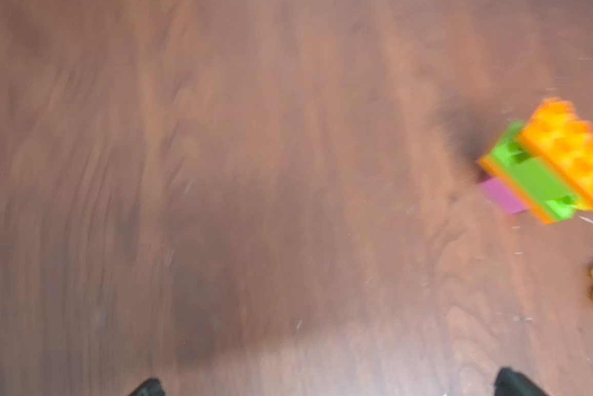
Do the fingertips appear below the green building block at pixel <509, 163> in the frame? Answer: Yes.
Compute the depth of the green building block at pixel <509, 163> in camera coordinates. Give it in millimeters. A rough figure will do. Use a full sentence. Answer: The camera sees the green building block at pixel <509, 163> at a depth of 246 mm.
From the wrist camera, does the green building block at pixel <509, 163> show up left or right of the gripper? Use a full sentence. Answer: With the gripper as reference, the green building block at pixel <509, 163> sits to the right.
